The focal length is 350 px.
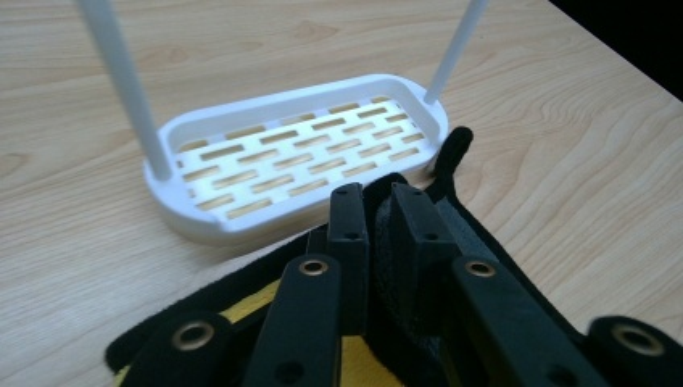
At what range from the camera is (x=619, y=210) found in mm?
235

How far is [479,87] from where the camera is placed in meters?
0.278

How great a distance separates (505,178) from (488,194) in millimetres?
22

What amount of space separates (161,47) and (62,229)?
0.135 meters

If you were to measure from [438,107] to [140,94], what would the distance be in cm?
16.2

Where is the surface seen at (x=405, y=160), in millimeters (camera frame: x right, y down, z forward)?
(37, -18, 197)

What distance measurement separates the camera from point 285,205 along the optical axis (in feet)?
0.544

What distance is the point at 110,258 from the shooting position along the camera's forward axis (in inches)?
5.92

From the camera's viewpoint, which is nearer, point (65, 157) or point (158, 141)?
point (158, 141)

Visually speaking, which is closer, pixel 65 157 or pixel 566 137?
pixel 65 157

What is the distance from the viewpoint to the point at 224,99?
215 mm

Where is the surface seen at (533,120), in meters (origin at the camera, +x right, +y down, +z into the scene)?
(0.151, -0.057, 0.270)

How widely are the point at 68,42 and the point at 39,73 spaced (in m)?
0.031

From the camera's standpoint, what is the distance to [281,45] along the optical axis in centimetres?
25.5

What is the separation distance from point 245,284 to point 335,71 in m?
0.169

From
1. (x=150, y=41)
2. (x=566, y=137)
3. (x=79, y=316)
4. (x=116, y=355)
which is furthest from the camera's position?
(x=566, y=137)

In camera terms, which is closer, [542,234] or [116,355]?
[116,355]

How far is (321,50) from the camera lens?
0.262 m

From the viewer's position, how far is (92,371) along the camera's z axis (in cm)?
12.7

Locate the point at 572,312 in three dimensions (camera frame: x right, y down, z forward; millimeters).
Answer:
(123, 63, 184)

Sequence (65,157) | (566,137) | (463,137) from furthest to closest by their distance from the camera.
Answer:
(566,137) → (463,137) → (65,157)

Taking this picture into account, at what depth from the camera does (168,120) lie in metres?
0.197

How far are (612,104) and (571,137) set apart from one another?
8.6 centimetres
